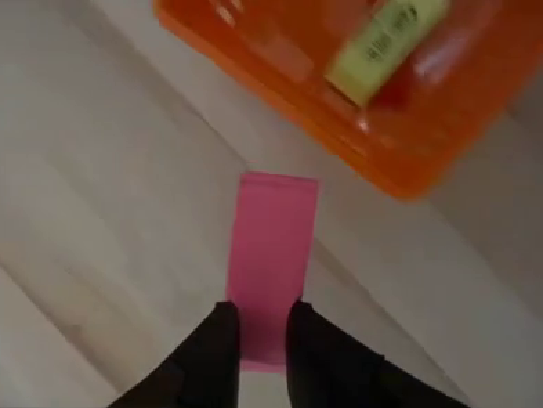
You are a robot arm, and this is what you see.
From the camera's view, which way should the green eraser @ <377, 50> not be slid if it is meant to get closer to the pink eraser @ <272, 231> sideways: left or right?

right

Poking the green eraser @ <377, 50> so it moves away from the image's vertical centre line: right or left side?

left

